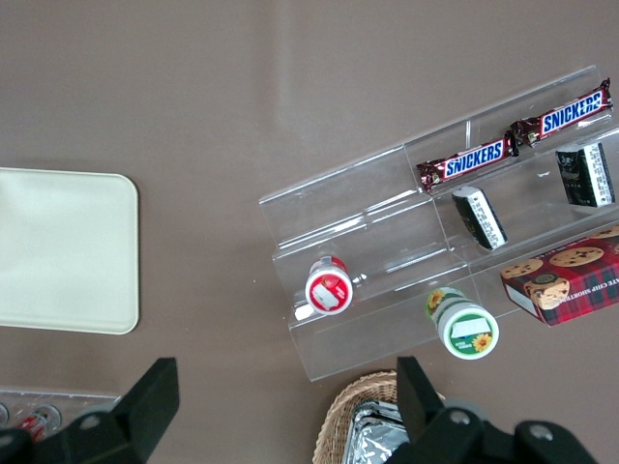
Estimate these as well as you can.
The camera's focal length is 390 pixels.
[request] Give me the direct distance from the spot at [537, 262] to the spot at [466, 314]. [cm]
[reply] ~13.1 cm.
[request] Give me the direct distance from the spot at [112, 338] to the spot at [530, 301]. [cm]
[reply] ~59.3 cm.
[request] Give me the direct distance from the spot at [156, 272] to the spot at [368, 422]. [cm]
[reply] ~38.1 cm.
